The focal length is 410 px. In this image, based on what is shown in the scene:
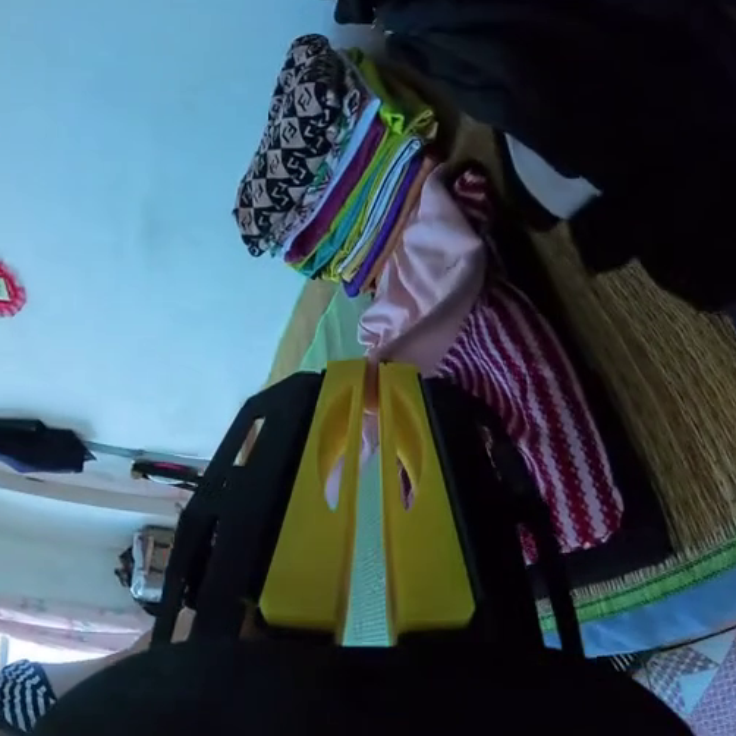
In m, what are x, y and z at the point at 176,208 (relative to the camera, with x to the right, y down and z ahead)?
(-0.697, -0.580, 1.349)

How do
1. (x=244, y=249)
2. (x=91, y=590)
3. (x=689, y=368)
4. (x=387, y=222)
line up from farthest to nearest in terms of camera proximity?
(x=91, y=590)
(x=244, y=249)
(x=387, y=222)
(x=689, y=368)

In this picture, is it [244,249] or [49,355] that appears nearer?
[244,249]

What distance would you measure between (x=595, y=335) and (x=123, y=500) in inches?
169.59

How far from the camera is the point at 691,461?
276 millimetres

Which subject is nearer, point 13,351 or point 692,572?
point 692,572

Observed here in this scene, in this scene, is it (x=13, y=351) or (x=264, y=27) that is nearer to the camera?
(x=264, y=27)

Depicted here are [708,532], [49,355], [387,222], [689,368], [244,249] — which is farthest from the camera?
[49,355]

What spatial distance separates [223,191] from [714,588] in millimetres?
1565

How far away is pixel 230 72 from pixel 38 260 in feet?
3.726

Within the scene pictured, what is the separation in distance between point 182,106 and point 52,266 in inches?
36.52

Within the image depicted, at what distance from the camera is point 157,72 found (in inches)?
37.77

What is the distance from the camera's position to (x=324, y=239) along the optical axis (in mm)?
871

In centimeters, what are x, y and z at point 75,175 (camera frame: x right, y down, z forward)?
(-103.5, -68.4, 115.5)

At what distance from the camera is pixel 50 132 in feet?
3.317

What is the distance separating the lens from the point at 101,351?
6.102 ft

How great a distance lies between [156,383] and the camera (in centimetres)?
211.6

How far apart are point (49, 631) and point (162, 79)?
5.533 meters

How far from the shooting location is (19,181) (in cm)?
110.5

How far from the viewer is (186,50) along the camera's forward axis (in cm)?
92.3

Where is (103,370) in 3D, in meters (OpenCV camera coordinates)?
(-1.439, 0.007, 1.978)

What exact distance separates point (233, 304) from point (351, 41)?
3.789 ft

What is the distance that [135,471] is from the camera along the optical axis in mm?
2663
